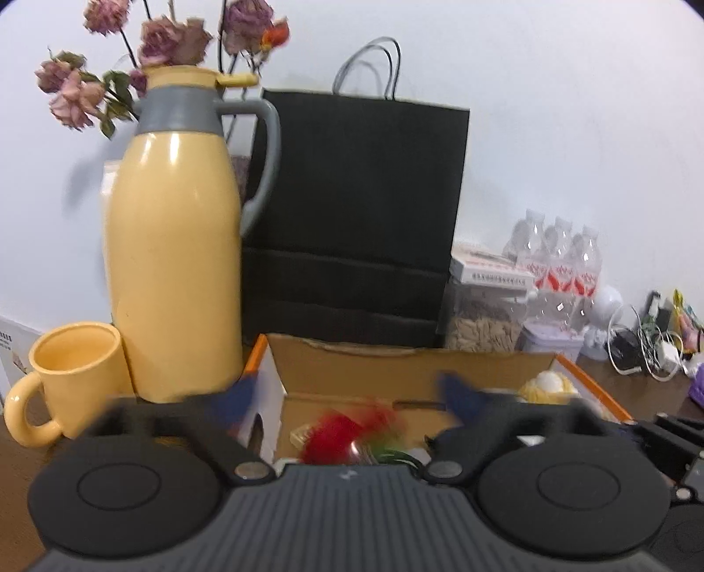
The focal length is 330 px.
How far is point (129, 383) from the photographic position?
9.70 inches

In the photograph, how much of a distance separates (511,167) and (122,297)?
0.55 metres

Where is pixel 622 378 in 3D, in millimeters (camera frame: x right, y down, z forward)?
(472, 146, 407)

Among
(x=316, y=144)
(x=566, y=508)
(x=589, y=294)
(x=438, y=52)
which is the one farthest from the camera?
(x=589, y=294)

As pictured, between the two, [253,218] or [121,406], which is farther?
[253,218]

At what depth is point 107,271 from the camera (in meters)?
0.25

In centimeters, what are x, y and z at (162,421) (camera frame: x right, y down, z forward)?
(-5.2, 3.6, 7.7)

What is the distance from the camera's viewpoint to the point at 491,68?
39.8 cm

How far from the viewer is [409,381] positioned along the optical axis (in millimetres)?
322

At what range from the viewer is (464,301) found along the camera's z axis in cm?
38.9

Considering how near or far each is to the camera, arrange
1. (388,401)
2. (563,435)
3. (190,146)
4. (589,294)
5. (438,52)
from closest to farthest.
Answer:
(563,435) < (190,146) < (388,401) < (438,52) < (589,294)

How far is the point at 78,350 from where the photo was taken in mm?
236

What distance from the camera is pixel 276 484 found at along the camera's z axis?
0.06 meters

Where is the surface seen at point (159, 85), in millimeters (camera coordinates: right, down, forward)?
(-167, -183, 209)

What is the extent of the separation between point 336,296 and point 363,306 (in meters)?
0.03

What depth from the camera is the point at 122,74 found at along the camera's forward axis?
0.28 meters

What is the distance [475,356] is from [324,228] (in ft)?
0.73

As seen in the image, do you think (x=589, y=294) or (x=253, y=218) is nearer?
(x=253, y=218)

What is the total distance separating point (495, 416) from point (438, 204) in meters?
0.32

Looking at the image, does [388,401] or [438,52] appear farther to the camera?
[438,52]

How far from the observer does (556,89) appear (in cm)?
40.0

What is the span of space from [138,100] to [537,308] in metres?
0.60

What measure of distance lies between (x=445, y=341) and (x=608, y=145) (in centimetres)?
49.4
